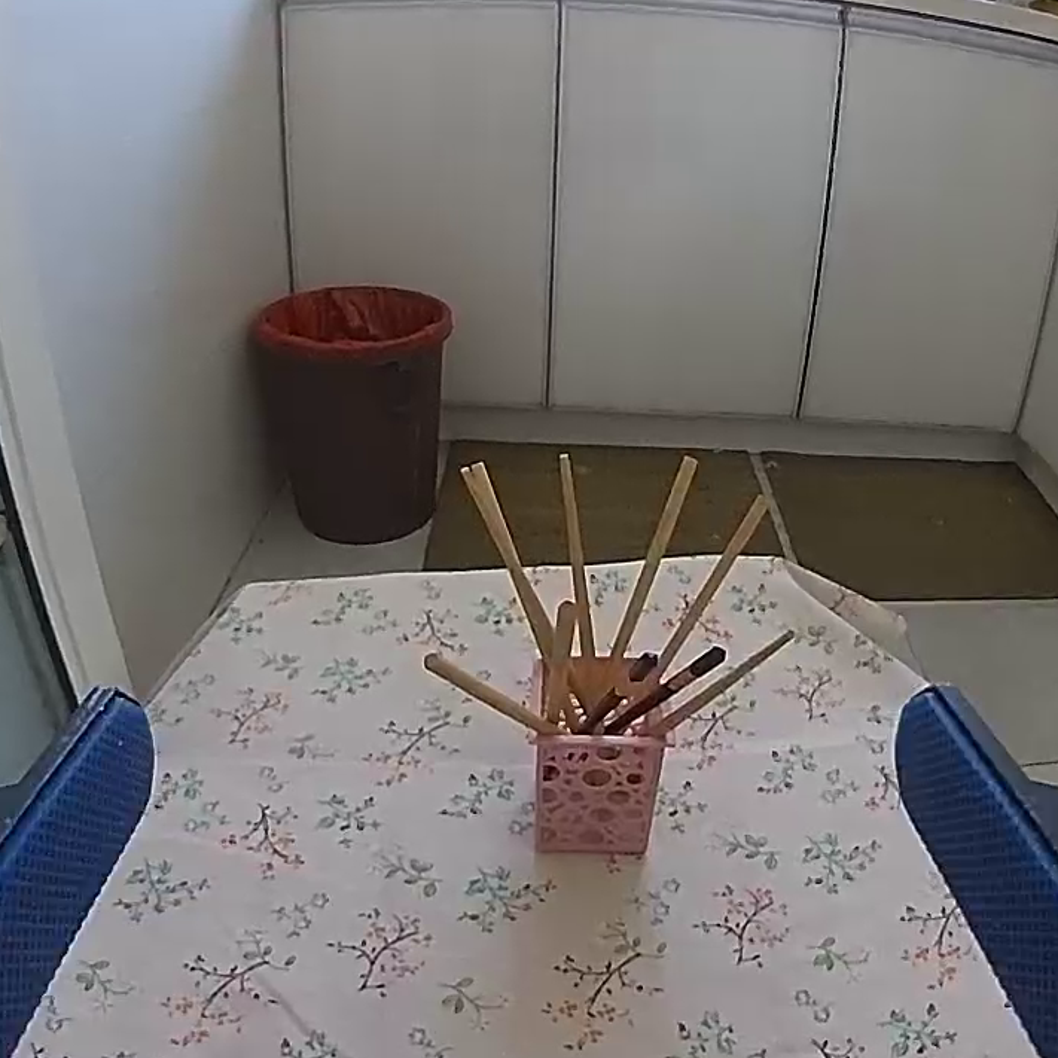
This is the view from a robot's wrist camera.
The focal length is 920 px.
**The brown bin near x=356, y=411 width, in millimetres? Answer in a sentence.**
For the brown bin near x=356, y=411, the width is 247 mm.

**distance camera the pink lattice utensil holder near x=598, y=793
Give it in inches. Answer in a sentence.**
The estimated depth of the pink lattice utensil holder near x=598, y=793 from the camera is 19.1 in.

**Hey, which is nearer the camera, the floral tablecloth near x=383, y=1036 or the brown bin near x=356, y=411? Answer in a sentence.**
Of the floral tablecloth near x=383, y=1036 and the brown bin near x=356, y=411, the lower depth value goes to the floral tablecloth.

